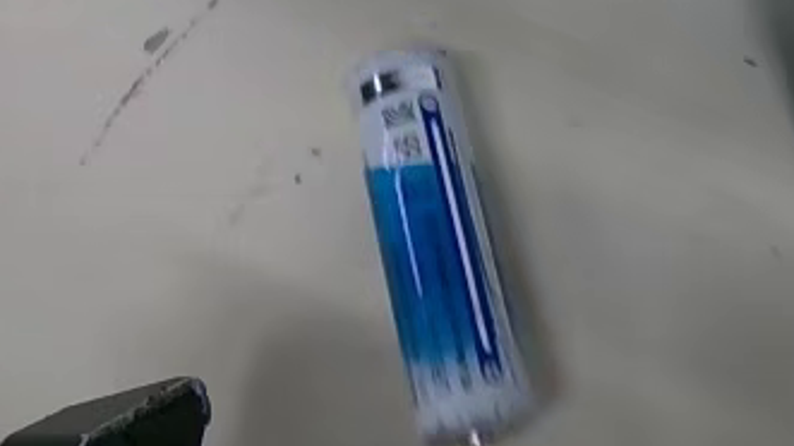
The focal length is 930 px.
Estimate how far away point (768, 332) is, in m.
0.11
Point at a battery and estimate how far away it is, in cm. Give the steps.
Pixel: (442, 245)
Edges: (383, 262), (493, 235)
Apparent size = sqrt((493 - 383)^2 + (262 - 235)^2) = 113 px
True size: about 1.4 cm
Distance = focal length * true size / apparent size = 930 * 1.4 / 113 = 11.5 cm
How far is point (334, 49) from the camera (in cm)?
12.9
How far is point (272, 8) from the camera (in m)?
0.13
